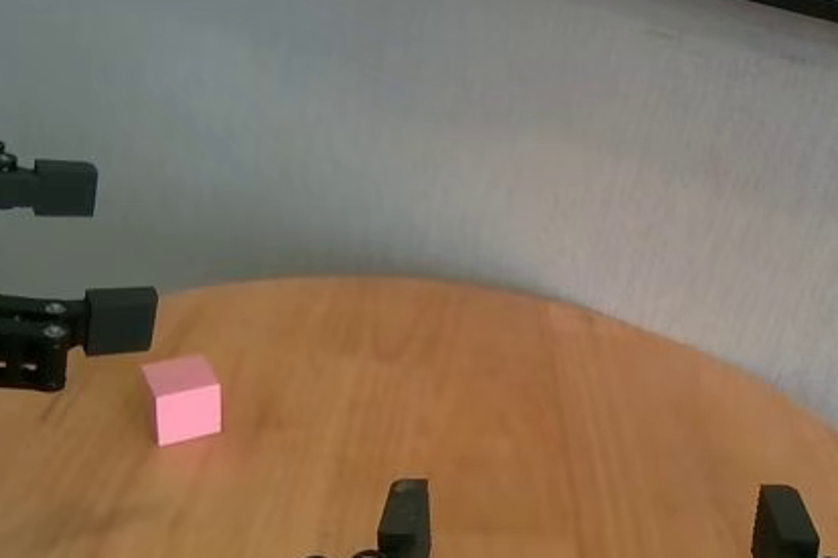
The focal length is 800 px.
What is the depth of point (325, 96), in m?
0.64
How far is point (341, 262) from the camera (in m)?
0.69
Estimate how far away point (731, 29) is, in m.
0.49
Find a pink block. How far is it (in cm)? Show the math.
Position in the image: (183, 386)
Endpoints: (177, 360), (194, 437)
Size in pixels = sqrt((194 - 177)^2 + (437 - 360)^2) = 79 px
Real size ≈ 4.0 cm
Depth = focal length * real size / size in pixels = 800 * 4.0 / 79 = 40.5 cm
